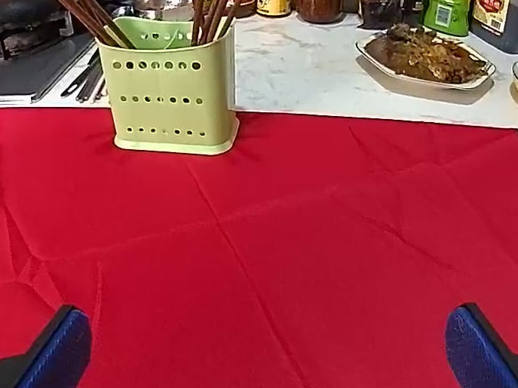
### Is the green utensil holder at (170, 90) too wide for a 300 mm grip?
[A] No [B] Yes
A

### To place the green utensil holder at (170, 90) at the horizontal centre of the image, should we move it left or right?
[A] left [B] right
B

